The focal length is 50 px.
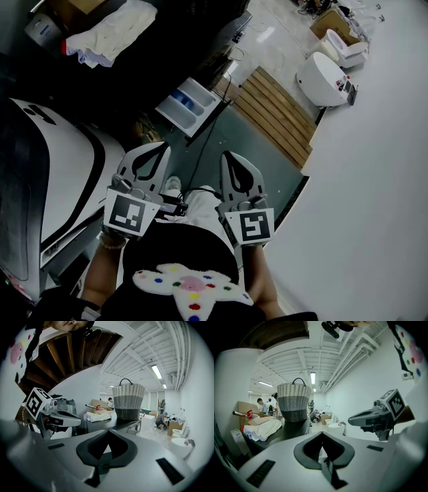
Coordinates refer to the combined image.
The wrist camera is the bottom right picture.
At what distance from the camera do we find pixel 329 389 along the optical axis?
12.740 ft

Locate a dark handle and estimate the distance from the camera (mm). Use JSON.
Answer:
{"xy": [294, 380], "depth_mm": 423}

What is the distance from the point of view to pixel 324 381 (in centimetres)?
320.8

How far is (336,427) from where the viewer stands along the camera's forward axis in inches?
68.44

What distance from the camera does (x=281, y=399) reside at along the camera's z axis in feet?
1.426

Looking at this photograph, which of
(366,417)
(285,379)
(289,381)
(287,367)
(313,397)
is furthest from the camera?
(313,397)

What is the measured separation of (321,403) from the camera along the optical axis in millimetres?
4706

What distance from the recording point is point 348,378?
5.202ft

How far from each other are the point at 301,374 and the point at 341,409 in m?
2.703

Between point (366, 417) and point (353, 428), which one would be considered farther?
point (353, 428)

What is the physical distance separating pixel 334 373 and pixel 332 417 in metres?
2.178

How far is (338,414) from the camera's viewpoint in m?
2.426

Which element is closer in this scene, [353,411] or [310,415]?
[353,411]

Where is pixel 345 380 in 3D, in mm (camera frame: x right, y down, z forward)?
(1010, -1073, 1844)

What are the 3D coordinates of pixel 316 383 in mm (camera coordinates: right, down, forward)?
(-285, -1644, 3335)

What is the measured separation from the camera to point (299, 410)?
0.521 m

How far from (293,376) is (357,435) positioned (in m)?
3.879

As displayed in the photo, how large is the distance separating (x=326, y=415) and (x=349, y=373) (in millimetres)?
2341
